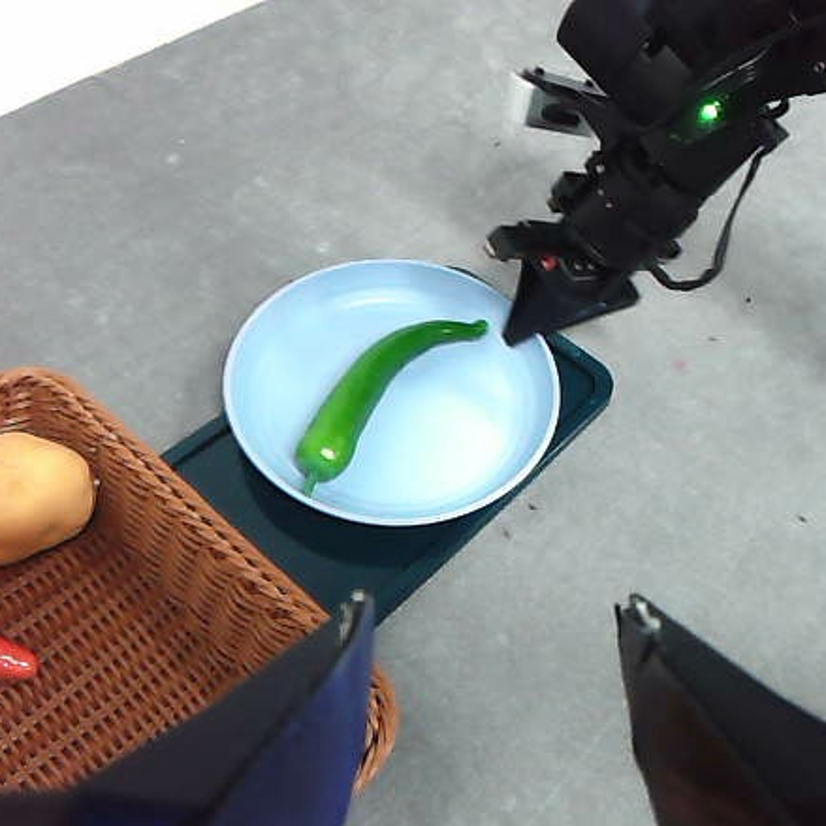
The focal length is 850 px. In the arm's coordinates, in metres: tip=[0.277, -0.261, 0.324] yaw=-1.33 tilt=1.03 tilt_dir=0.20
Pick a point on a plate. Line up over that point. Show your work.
Plate: at (448, 441)
Going straight down, the gripper lands: below the picture
Gap right in the picture ≈ -0.014 m
Gap up in the picture ≈ 0.271 m
Picture right, in the arm's axes = (cos(yaw), sin(yaw)) = (cos(-1.33), sin(-1.33)) = (0.238, -0.971)
Picture up, in the arm's axes = (-sin(yaw), cos(yaw)) = (0.971, 0.238)
Move = gap right × picture right + gap up × picture up = -0.014 × (0.238, -0.971) + 0.271 × (0.971, 0.238) = (0.260, 0.078) m
New position = tip + move = (0.277, -0.261) + (0.260, 0.078) = (0.537, -0.183) m
Length of the move = √(0.260² + 0.078²) = 0.271 m
Lined up before moving (within 0.02 m)? 0.271 ≥ 0.02, so no
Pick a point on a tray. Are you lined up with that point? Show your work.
Tray: at (290, 539)
Going straight down, the gripper lands: below the picture
Gap right in the picture ≈ -0.099 m
Gap up in the picture ≈ 0.197 m
Picture right, in the arm's axes = (cos(yaw), sin(yaw)) = (cos(-1.33), sin(-1.33)) = (0.238, -0.971)
Picture up, in the arm's axes = (-sin(yaw), cos(yaw)) = (0.971, 0.238)
Move = gap right × picture right + gap up × picture up = -0.099 × (0.238, -0.971) + 0.197 × (0.971, 0.238) = (0.168, 0.143) m
New position = tip + move = (0.277, -0.261) + (0.168, 0.143) = (0.445, -0.118) m
Length of the move = √(0.168² + 0.143²) = 0.221 m
Lined up (within 0.02 m)? 0.221 ≥ 0.02, so no
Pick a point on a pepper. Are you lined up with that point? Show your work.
Pepper: at (375, 388)
Going straight down, the gripper lands: below the picture
Gap right in the picture ≈ -0.059 m
Gap up in the picture ≈ 0.295 m
Picture right, in the arm's axes = (cos(yaw), sin(yaw)) = (cos(-1.33), sin(-1.33)) = (0.238, -0.971)
Picture up, in the arm's axes = (-sin(yaw), cos(yaw)) = (0.971, 0.238)
Move = gap right × picture right + gap up × picture up = -0.059 × (0.238, -0.971) + 0.295 × (0.971, 0.238) = (0.272, 0.127) m
New position = tip + move = (0.277, -0.261) + (0.272, 0.127) = (0.549, -0.134) m
Length of the move = √(0.272² + 0.127²) = 0.300 m
Lined up (within 0.02 m)? 0.300 ≥ 0.02, so no
